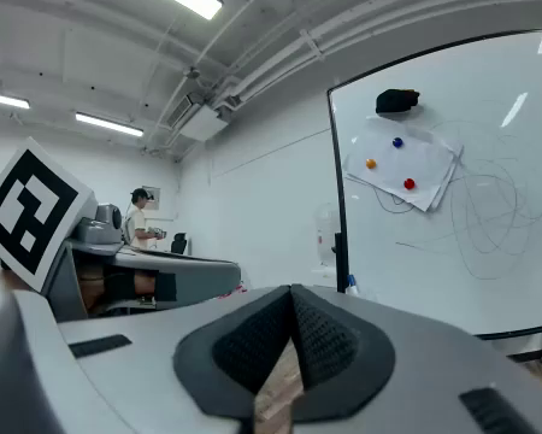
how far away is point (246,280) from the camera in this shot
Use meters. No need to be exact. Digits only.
2.5

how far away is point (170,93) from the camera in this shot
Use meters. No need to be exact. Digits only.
2.7

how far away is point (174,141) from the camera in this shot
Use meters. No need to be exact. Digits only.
3.9

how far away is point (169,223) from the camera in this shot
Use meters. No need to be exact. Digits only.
4.7

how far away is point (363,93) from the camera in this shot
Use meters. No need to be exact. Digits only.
0.5

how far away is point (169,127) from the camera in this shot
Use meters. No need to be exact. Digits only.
3.1

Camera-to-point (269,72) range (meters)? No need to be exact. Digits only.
1.7

